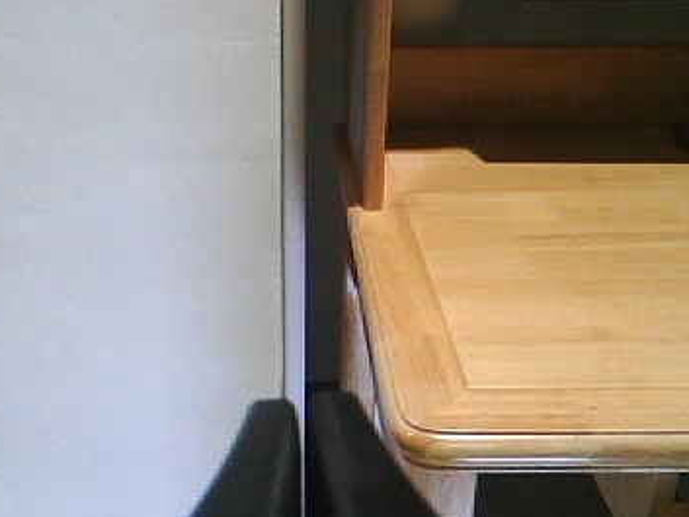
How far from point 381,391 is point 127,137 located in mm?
315

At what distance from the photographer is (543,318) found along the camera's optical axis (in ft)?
2.006

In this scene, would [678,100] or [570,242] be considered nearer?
[570,242]

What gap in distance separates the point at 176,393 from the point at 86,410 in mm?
80

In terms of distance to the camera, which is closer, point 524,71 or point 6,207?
point 6,207

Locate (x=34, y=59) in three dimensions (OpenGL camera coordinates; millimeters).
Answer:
(-230, 148, -704)

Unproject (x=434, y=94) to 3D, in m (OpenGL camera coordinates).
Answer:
(0.090, 0.164, -0.962)

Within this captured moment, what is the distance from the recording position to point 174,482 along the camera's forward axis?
87.9cm

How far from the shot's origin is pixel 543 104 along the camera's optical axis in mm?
972

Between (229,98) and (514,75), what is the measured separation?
35.0 centimetres

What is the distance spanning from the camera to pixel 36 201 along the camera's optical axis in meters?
0.754

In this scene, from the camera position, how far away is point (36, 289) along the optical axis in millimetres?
787

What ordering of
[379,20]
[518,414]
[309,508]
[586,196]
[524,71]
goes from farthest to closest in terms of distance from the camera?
1. [524,71]
2. [586,196]
3. [379,20]
4. [518,414]
5. [309,508]

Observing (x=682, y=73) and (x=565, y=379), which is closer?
(x=565, y=379)

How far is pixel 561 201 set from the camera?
790 mm

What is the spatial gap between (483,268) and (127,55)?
303 millimetres

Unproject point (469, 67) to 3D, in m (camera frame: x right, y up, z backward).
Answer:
(0.123, 0.189, -0.954)

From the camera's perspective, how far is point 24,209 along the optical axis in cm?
75.6

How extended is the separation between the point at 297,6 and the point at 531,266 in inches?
9.98

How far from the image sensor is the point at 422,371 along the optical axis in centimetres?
55.3

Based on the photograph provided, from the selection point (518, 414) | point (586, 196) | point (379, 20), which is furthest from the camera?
point (586, 196)

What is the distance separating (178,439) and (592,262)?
397 millimetres

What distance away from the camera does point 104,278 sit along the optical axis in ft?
2.582
